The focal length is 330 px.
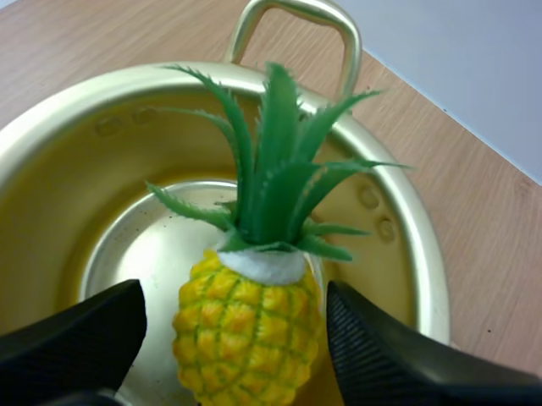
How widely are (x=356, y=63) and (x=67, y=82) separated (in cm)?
16.7

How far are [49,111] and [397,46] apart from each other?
0.791ft

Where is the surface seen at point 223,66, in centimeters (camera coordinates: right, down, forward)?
(-1.9, -5.4, 12.6)

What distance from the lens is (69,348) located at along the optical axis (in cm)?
7.5

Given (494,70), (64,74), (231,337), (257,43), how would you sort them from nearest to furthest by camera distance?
(231,337) < (64,74) < (257,43) < (494,70)

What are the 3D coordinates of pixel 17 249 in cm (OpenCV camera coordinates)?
(-9.0, 1.5, 11.4)

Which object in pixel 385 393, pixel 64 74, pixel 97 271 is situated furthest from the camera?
pixel 64 74

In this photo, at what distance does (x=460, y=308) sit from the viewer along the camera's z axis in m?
0.191

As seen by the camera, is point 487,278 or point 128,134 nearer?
point 128,134

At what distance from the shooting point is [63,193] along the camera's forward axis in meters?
0.128

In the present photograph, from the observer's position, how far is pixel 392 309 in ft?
0.408

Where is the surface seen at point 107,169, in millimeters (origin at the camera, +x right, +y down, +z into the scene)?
(-72, -16, 142)

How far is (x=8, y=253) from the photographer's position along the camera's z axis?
0.110 meters

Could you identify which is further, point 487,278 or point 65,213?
point 487,278

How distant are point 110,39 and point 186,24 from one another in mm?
50

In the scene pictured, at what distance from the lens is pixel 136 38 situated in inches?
8.29

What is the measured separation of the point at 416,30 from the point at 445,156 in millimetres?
114

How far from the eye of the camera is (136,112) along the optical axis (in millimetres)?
128

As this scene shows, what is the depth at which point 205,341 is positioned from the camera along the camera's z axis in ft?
0.322

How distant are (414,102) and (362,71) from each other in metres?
0.045

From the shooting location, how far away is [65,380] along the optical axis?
0.074 metres

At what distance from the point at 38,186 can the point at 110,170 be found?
32 millimetres

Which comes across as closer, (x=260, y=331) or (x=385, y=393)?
(x=385, y=393)
